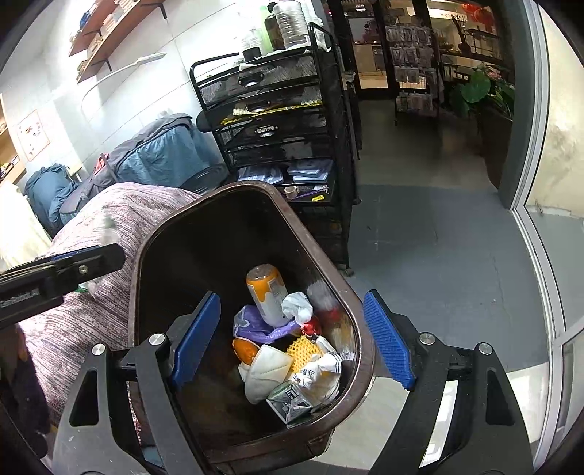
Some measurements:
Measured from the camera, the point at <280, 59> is 15 inches away.
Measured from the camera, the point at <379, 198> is 48 inches away.
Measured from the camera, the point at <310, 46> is 14 inches away.
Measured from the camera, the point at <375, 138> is 72 inches away.
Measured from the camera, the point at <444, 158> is 55 inches away.
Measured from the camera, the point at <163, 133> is 33 inches away.
